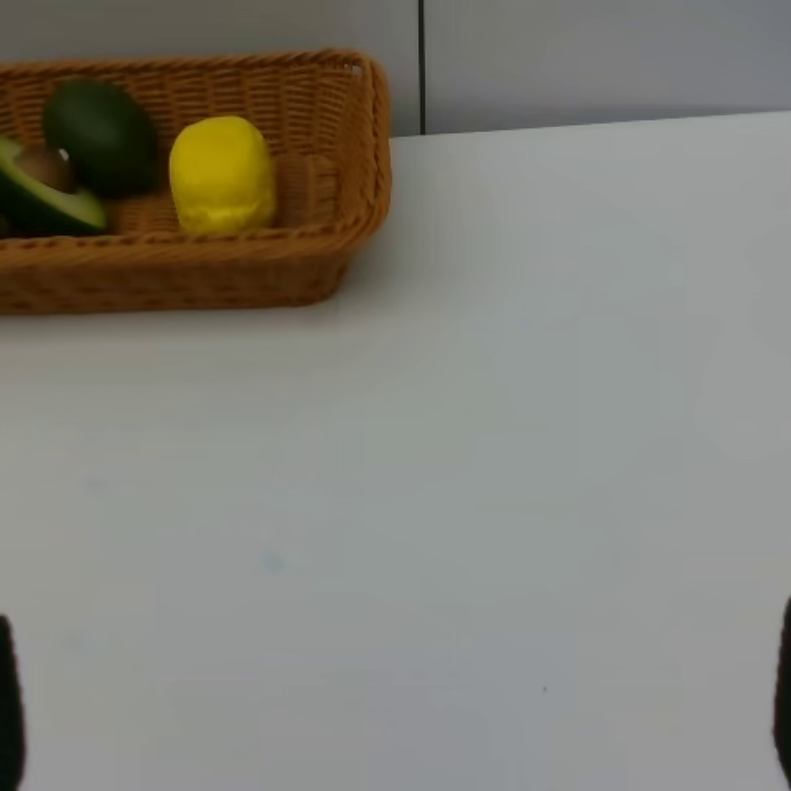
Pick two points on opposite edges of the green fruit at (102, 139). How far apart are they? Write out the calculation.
True span ≈ 5.5 cm
Edges: (73, 164), (140, 108)
Apparent span = √((140 - 73)² + (164 - 108)²) = 87 px
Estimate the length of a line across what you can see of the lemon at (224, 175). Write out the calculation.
True span ≈ 5.8 cm
Edges: (170, 175), (274, 175)
Apparent span = 274 - 170 = 104 px
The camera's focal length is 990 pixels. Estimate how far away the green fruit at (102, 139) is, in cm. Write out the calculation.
Distance = focal length × true span / apparent span = 990 × 5.5 / 87 = 62.6 cm
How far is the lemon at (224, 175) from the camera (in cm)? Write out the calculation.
Distance = focal length × true span / apparent span = 990 × 5.8 / 104 = 55.2 cm
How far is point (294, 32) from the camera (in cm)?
64.4
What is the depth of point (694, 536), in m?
0.44
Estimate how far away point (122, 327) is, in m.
0.55
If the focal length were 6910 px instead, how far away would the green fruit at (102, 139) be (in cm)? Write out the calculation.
Distance = focal length × true span / apparent span = 6910 × 5.5 / 87 = 436.8 cm
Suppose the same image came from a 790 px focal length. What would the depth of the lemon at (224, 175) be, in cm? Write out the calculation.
Distance = focal length × true span / apparent span = 790 × 5.8 / 104 = 44.1 cm
